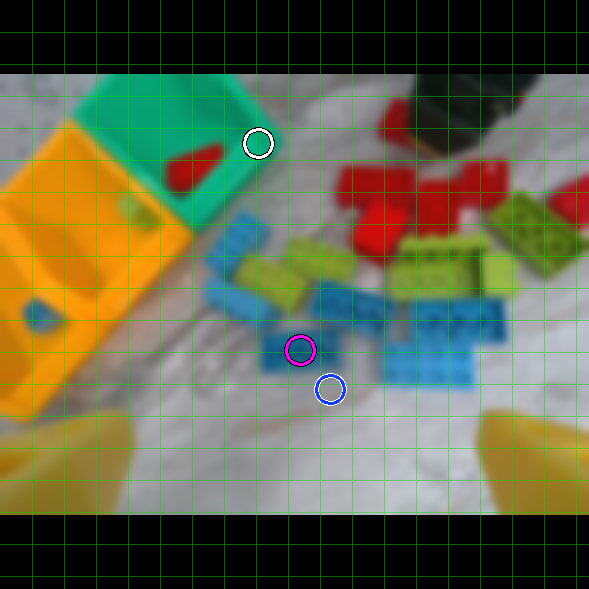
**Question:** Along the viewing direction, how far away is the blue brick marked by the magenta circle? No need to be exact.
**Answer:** approximately 29 cm

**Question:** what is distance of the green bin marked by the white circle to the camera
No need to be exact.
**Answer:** approximately 33 cm

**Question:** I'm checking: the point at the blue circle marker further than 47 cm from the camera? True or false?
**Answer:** false

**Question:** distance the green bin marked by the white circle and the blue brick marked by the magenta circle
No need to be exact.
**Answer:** approximately 19 cm

